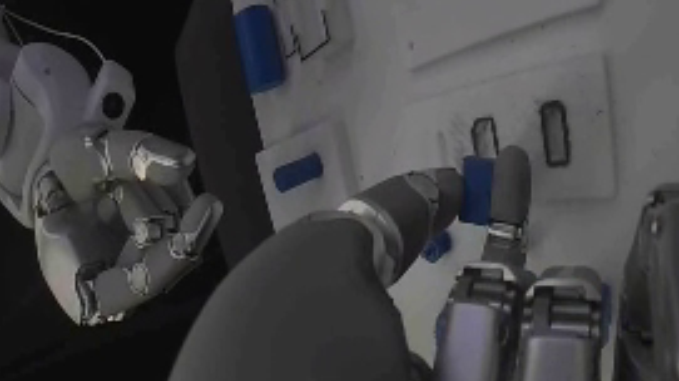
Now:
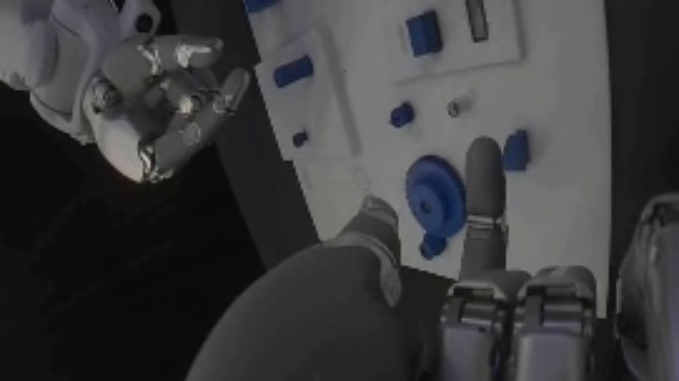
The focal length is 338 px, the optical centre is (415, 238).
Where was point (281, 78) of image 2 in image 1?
[283, 180]
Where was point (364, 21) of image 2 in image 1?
[391, 120]
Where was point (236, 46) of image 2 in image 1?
[236, 130]
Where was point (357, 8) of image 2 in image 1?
[382, 102]
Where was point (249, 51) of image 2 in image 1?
[250, 136]
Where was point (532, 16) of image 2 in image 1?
[631, 136]
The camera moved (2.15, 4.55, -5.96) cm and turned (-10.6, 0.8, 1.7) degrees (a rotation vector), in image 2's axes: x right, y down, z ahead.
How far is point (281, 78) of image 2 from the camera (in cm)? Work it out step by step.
Match in image 1: (283, 180)
Lens distortion: too large to triangulate
Estimated depth ≈ 28.7 cm
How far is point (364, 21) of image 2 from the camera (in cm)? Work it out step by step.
Match in image 1: (391, 120)
Lens distortion: too large to triangulate
Estimated depth ≈ 26.0 cm
